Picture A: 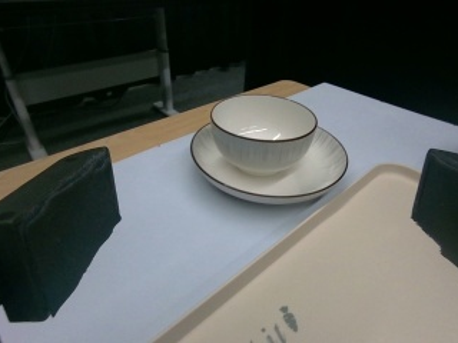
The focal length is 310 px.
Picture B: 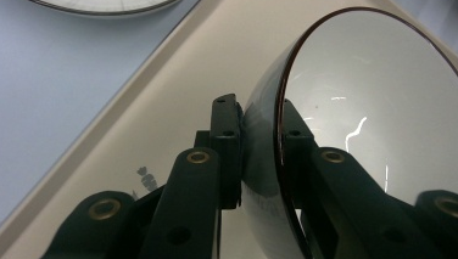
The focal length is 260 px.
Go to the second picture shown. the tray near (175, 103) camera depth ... 187 mm
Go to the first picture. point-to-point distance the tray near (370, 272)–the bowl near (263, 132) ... 204 mm
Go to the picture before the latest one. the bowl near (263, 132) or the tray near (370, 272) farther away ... the bowl
